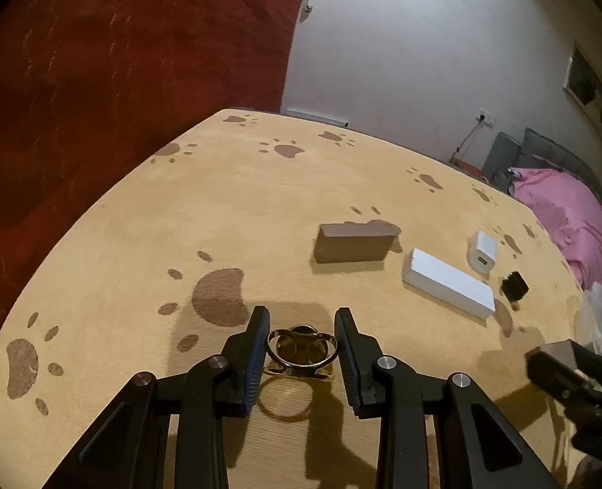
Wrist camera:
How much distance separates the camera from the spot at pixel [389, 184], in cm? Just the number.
30.5
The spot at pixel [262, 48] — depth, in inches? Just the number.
25.8
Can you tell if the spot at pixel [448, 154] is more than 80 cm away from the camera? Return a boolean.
true
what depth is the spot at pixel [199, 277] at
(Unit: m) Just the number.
0.155
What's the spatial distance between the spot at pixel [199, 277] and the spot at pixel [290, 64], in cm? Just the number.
161.3
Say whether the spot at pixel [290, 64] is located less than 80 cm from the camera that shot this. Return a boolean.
false
